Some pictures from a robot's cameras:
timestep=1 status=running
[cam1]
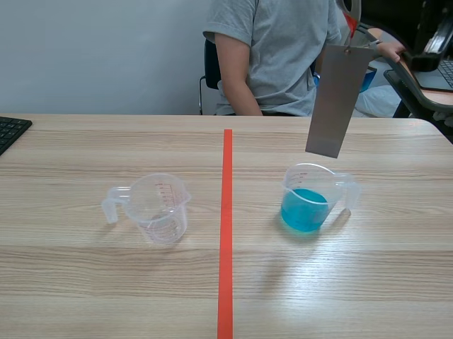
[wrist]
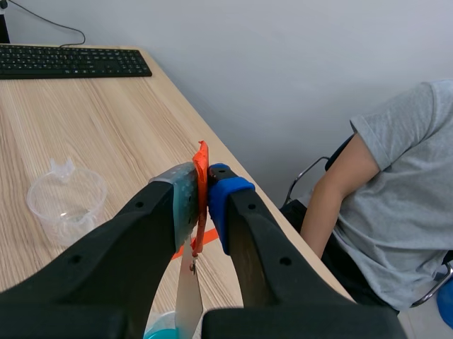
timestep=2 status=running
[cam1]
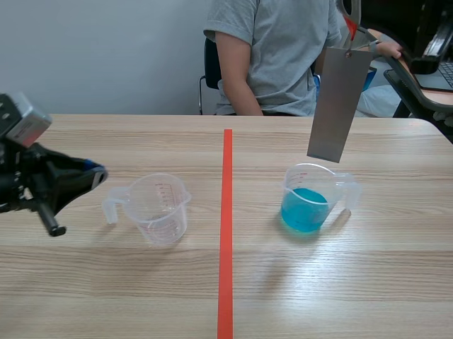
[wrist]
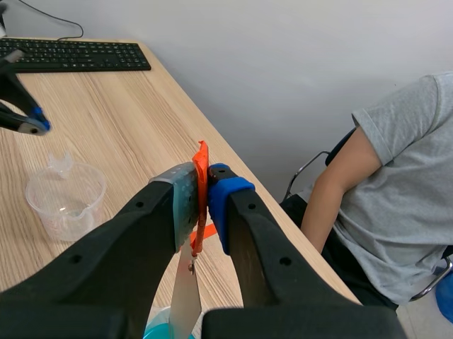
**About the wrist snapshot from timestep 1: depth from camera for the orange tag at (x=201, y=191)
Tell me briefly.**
Maybe 0.123 m.

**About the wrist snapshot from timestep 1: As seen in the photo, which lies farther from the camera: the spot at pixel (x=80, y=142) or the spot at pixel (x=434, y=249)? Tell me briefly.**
the spot at pixel (x=434, y=249)

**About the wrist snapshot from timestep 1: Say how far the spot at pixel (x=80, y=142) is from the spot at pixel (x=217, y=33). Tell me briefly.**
It's about 0.500 m.

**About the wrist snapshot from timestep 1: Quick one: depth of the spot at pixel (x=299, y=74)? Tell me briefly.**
0.852 m or so.

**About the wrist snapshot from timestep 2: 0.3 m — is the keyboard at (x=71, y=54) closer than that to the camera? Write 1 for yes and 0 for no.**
0

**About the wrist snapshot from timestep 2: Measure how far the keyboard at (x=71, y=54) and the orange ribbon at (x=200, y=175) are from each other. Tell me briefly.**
About 0.715 m apart.

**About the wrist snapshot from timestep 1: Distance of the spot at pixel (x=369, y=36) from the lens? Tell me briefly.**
It's 0.757 m away.

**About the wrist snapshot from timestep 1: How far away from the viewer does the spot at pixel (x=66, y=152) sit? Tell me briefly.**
Maybe 0.509 m.

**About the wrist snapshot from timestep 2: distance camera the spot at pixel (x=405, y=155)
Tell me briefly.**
I'd say 0.628 m.

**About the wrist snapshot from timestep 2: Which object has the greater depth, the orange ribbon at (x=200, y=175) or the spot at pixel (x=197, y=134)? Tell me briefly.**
The farther one is the spot at pixel (x=197, y=134).

